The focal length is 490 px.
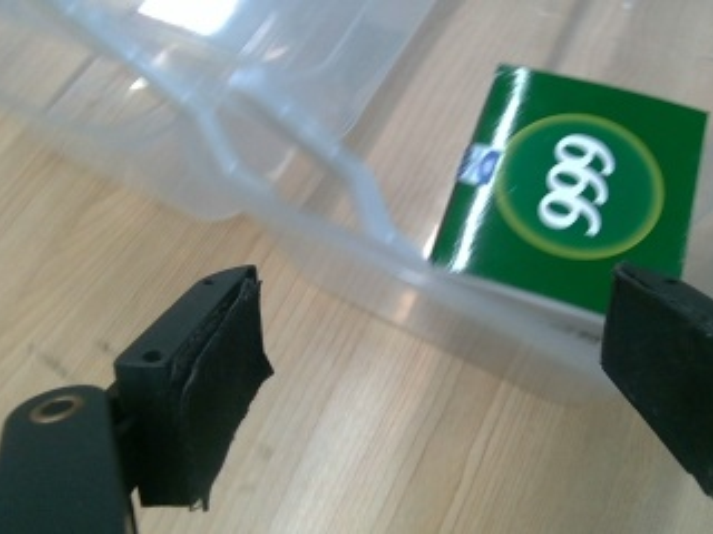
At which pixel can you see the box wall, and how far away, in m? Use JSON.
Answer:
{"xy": [279, 212], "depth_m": 0.257}

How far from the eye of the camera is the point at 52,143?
1.015 feet

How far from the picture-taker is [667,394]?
0.261 ft

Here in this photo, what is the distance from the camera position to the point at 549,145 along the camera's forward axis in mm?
178

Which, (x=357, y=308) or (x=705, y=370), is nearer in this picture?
(x=705, y=370)

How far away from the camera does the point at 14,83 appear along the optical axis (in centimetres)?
33.7

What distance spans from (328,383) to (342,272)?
0.180 ft

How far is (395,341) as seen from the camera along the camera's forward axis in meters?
0.23

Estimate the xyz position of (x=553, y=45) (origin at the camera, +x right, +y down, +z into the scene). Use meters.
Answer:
(0.116, -0.130, 0.276)

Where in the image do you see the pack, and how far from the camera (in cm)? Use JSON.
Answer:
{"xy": [573, 188], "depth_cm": 17.2}

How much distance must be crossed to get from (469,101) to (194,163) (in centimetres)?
16.1

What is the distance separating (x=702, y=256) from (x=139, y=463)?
245mm

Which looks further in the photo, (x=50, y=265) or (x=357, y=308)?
(x=50, y=265)

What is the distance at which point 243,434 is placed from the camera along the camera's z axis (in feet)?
0.73

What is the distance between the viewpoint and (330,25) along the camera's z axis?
0.31 m

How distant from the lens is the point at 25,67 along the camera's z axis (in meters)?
0.34

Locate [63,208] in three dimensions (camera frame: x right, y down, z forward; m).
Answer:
(-0.170, -0.034, 0.290)

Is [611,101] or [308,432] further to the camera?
[308,432]

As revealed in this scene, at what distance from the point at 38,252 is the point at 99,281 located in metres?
0.04
